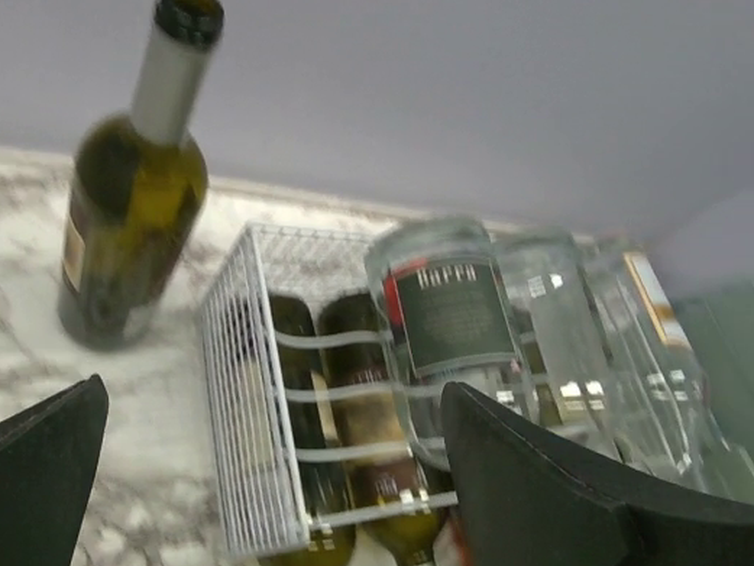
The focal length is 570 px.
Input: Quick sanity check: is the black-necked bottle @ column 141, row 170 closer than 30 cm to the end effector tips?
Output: Yes.
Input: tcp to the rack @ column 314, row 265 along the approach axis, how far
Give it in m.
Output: 0.331 m.
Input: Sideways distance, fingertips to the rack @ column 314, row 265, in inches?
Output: Right by 0.9 in.
